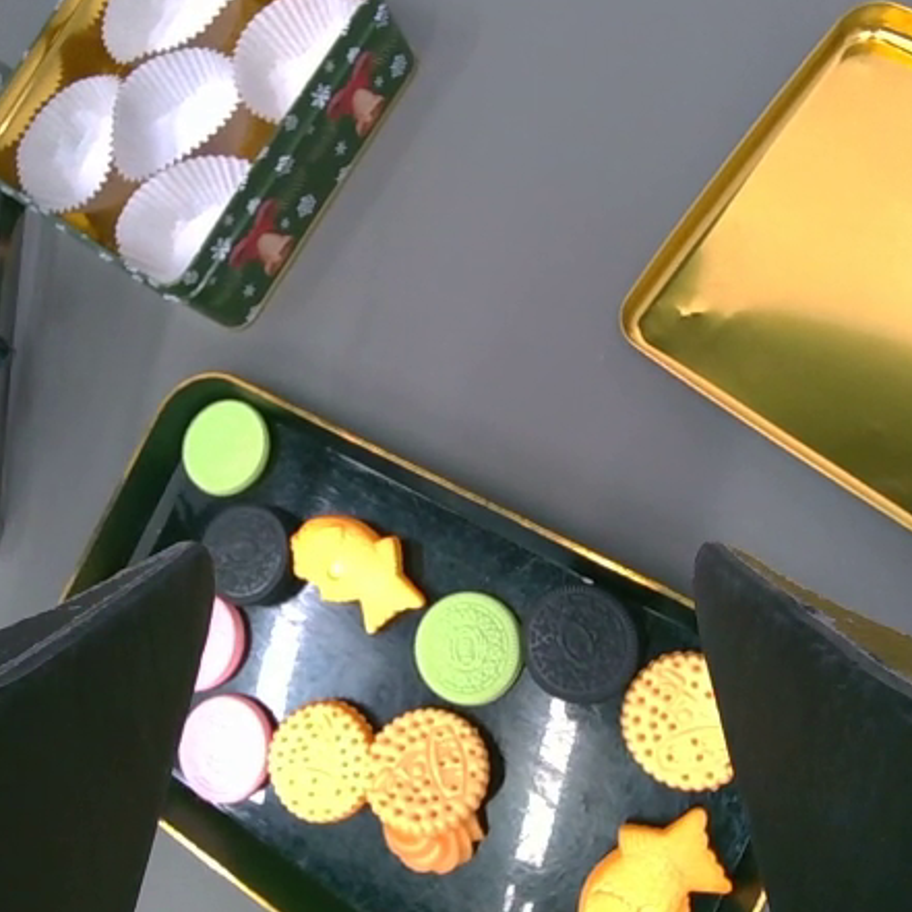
(1) Is the pink cookie @ x=226, y=735 further left than the gripper is?
a: No
b: Yes
Solution: b
(2) Where does the black tray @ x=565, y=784 sit, left or right, with respect to the gripper?
a: left
b: right
Solution: b
(3) Exercise: find the lateral displacement from the fingertips to the orange cookie @ x=671, y=714.
a: 7.7 cm right
b: 7.7 cm left
Solution: a
(4) What's the camera depth reading for the black tray?
a: 31.1 cm
b: 86.3 cm
c: 18.7 cm
d: 51.8 cm
Solution: a
(5) gripper pushed 2.3 cm where it points... still short of the orange cookie @ x=671, y=714?
a: No
b: Yes
Solution: b
(6) How far does the arm still need to advance before the fingertips are even with the pink cookie @ x=226, y=735?
a: 2.0 cm
b: 5.0 cm
c: 3.1 cm
Solution: b
